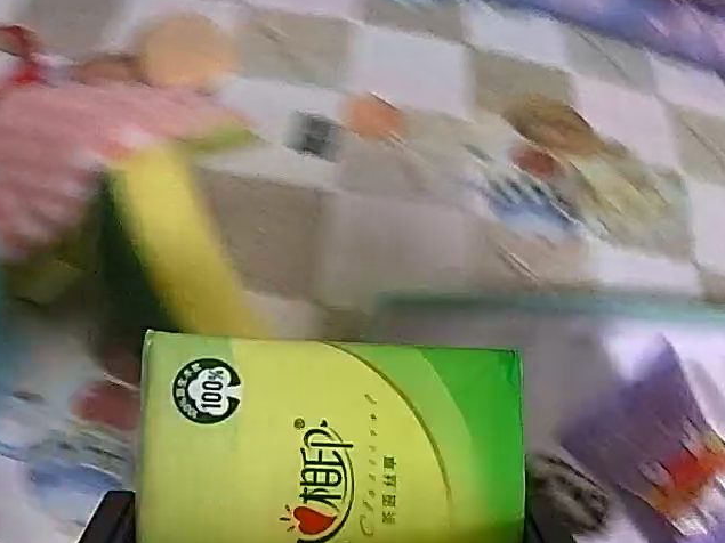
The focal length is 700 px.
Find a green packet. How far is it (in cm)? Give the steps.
Location: (313, 480)
Endpoints: (137, 474), (524, 492)
Span in pixels = sqrt((524 - 137)**2 + (492 - 474)**2) = 387 px
True span ~ 6.2 cm
Distance from the camera = focal length * true span / span in pixels = 700 * 6.2 / 387 = 11.2 cm
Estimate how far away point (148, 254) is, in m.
0.218
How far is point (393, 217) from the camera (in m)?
0.323
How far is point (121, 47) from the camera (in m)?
0.350
